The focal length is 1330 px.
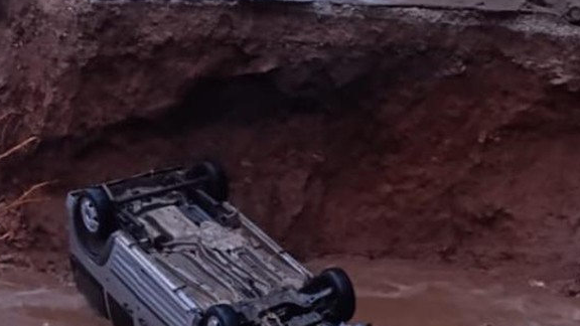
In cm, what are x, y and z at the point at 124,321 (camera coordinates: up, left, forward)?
(-118, 123, 997)

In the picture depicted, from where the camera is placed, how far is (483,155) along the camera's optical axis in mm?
12043

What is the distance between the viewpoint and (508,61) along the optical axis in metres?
11.8

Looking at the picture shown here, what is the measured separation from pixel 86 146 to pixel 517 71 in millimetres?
3917

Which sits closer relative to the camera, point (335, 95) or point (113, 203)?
point (113, 203)

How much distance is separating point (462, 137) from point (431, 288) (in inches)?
58.5

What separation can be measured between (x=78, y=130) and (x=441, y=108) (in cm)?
326

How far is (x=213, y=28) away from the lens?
11.8m

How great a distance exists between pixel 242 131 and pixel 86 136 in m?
1.41

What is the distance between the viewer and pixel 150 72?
1189 centimetres

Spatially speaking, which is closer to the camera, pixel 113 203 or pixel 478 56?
pixel 113 203

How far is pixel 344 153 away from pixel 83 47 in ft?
8.40

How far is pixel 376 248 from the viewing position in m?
12.2

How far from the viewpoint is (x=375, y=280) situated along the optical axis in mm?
11701

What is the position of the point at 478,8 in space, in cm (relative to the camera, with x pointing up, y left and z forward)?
(139, -170, 1201)

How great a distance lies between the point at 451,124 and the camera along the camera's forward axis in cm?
1206

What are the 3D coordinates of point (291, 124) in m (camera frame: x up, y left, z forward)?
(0.36, -0.02, 12.27)

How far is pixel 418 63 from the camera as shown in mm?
11920

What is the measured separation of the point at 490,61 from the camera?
11.8 meters

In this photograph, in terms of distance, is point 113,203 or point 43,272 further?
point 43,272

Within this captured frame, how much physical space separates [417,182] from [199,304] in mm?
3745
